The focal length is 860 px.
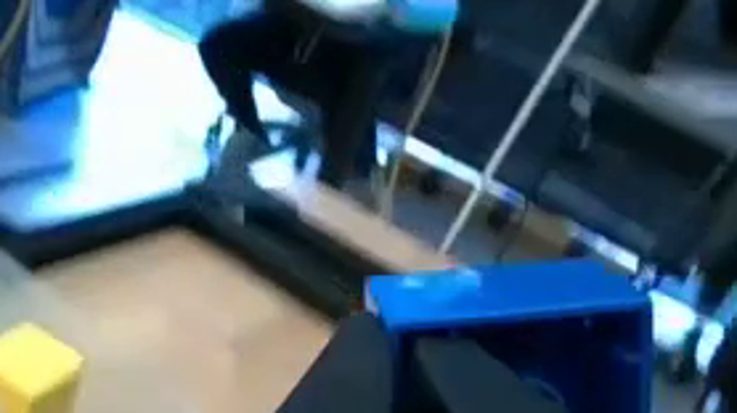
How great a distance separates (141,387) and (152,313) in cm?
15.3

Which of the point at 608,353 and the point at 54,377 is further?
the point at 54,377

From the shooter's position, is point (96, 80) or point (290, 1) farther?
point (96, 80)

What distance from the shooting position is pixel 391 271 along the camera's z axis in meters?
0.602

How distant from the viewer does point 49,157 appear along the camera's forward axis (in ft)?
8.412

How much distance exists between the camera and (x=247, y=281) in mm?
542

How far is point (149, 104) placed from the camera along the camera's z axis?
10.668 feet

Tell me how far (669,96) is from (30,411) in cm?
70.9

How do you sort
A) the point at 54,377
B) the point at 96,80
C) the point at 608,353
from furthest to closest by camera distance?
the point at 96,80 → the point at 54,377 → the point at 608,353

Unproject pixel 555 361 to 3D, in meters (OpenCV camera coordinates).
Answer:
(0.022, 0.019, 0.107)

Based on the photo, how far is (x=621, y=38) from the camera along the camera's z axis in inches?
34.45

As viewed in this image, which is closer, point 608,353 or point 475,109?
point 608,353

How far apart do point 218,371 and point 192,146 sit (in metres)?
2.636

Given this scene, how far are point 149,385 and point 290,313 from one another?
20.7cm

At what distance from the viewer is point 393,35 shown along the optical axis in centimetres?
202.8

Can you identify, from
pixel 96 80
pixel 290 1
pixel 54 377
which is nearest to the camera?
pixel 54 377

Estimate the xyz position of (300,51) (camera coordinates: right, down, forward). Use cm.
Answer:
(-21.3, -47.1, 260.9)

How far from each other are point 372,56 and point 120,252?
1.819 meters

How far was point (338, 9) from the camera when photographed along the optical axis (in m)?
1.854

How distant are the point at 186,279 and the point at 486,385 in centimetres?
45.3

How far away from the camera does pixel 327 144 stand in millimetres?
2386

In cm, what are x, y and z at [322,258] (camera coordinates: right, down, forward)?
(-3.3, 3.5, 58.6)

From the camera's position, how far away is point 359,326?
102mm
